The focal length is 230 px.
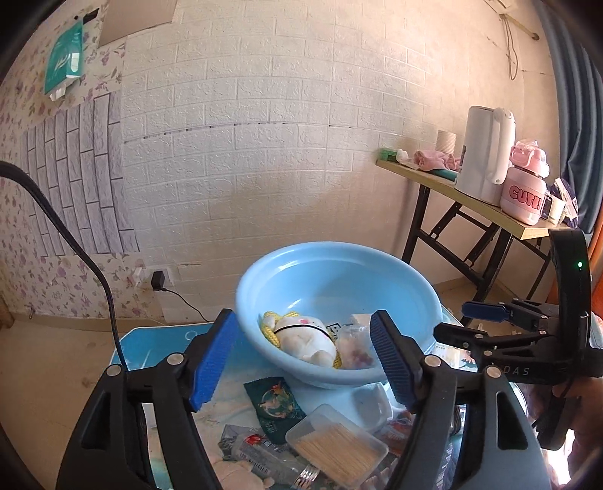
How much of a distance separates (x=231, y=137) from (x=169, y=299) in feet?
2.216

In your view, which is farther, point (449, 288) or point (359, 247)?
point (449, 288)

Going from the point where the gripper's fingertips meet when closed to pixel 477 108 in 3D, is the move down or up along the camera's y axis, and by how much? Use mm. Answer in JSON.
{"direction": "up", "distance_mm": 346}

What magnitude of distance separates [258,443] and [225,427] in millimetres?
62

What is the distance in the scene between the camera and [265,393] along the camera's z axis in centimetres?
22.5

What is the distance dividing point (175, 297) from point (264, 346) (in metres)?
0.816

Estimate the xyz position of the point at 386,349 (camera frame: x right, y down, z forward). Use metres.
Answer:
(0.036, 0.042, 0.089)

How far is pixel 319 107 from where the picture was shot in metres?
0.628

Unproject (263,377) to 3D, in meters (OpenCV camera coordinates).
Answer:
(-0.050, 0.157, 0.257)

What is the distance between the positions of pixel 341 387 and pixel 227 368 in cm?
14.7

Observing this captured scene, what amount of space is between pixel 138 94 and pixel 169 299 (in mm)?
784

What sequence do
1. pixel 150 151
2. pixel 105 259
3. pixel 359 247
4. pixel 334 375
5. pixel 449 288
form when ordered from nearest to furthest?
1. pixel 334 375
2. pixel 359 247
3. pixel 150 151
4. pixel 105 259
5. pixel 449 288

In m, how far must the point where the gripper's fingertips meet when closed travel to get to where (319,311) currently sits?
0.245

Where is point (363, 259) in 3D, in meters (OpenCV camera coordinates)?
(0.099, 0.012, 0.371)

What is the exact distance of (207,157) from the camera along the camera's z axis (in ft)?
2.051

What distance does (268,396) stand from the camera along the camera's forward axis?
223 millimetres

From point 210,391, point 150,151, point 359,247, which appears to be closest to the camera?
point 210,391

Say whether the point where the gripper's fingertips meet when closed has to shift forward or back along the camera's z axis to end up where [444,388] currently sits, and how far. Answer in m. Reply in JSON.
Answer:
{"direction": "back", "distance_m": 0.075}

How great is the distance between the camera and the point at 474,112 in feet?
1.100

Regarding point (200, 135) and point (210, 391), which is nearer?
point (210, 391)

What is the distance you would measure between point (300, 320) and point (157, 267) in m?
0.739

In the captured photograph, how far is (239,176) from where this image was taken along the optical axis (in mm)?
682

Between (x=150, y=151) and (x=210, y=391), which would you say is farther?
(x=150, y=151)

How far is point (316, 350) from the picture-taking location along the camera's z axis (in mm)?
228

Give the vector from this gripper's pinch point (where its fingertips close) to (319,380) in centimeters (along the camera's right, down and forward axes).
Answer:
(1.4, 7.0, 3.9)

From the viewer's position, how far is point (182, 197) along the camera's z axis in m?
0.662

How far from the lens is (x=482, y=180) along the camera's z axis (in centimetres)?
36.7
